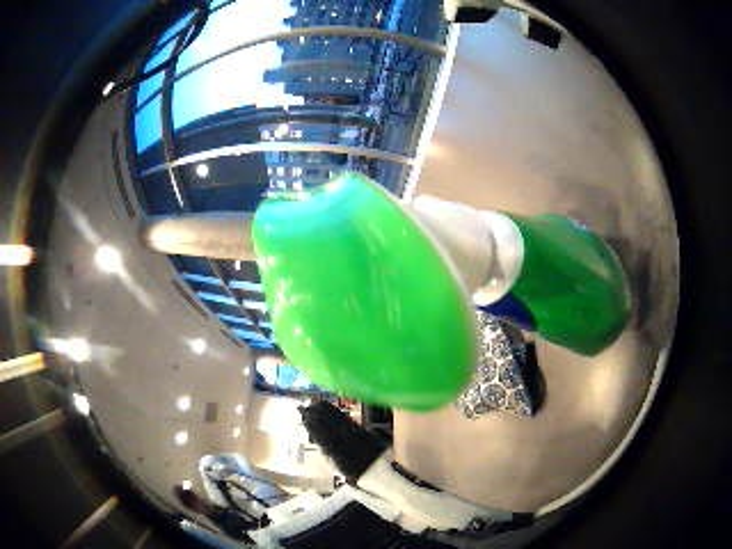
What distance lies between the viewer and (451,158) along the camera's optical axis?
0.40m

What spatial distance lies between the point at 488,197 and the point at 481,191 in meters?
0.03

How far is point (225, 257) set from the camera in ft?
5.78

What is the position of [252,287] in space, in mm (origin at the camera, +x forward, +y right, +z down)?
(3280, -2397, 366)

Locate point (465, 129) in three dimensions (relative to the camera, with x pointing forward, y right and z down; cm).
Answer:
(31.7, 25.6, -35.9)

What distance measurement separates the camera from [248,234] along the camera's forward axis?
5.306 ft

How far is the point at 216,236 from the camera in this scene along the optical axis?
5.113ft

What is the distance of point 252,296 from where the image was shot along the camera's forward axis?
3.45m

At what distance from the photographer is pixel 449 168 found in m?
0.41

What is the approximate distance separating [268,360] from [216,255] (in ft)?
16.31

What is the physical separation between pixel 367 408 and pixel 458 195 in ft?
5.51

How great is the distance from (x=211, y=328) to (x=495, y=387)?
18.008 ft

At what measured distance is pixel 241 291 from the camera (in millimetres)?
3325

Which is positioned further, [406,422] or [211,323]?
[211,323]

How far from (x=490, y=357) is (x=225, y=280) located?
423.1 centimetres

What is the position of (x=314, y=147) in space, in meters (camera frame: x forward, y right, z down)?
(1.573, -0.542, -1.323)

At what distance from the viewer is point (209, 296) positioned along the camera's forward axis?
3248 mm

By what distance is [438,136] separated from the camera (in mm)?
466

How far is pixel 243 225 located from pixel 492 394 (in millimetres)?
2190
